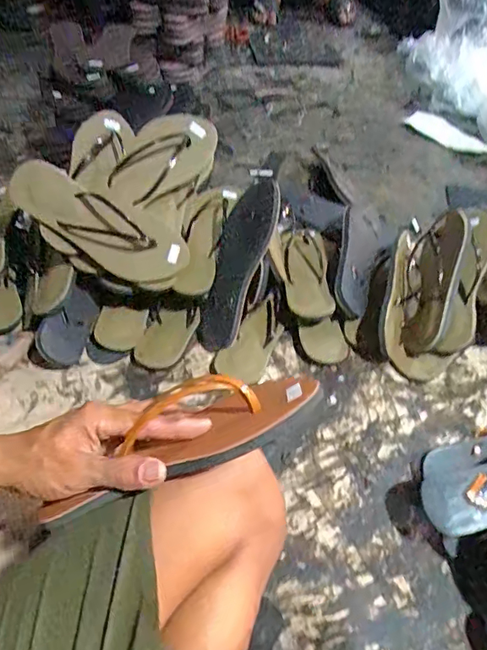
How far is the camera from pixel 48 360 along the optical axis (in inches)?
28.62

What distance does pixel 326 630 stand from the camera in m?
0.50

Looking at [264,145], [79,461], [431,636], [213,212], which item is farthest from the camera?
[264,145]

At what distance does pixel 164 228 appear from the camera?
0.72m

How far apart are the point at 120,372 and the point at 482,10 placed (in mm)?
1379

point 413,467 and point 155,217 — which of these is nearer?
point 413,467

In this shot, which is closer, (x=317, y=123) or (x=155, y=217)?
(x=155, y=217)

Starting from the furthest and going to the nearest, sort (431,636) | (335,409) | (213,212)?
(213,212) → (335,409) → (431,636)

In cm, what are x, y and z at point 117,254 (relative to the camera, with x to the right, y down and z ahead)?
(-17.4, -9.8, 67.4)

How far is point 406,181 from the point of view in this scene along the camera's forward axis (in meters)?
1.10

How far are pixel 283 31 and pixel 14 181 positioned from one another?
1521mm

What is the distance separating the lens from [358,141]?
4.581 ft

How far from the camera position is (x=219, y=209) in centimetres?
81.6

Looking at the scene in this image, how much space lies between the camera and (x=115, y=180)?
0.66 m

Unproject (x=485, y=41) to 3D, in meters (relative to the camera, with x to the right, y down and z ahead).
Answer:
(0.676, -0.792, 1.359)

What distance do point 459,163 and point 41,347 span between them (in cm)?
103.1

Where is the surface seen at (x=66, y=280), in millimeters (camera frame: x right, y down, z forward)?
(-260, -65, 716)

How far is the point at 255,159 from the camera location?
120.6cm

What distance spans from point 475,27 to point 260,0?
2.194 ft

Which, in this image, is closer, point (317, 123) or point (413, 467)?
point (413, 467)

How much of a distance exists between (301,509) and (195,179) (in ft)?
1.64

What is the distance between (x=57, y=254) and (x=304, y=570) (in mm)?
521

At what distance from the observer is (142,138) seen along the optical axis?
683 mm
